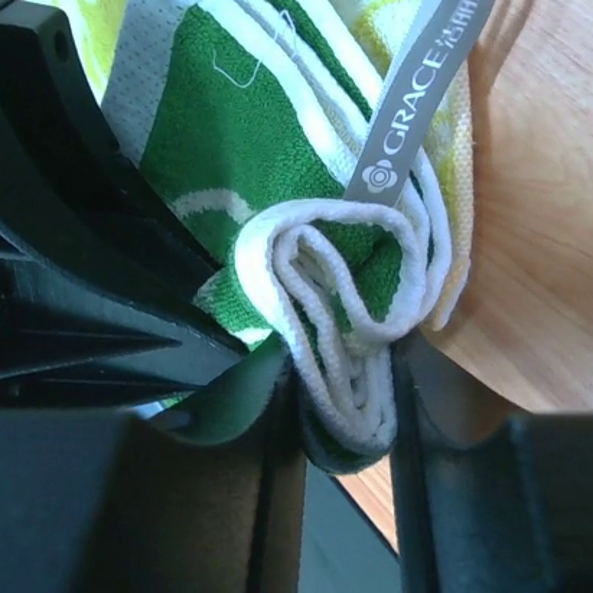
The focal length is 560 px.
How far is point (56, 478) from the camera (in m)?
0.034
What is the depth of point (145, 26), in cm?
15.3
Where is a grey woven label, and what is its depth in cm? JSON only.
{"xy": [456, 5], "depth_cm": 10.5}
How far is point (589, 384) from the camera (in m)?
0.125
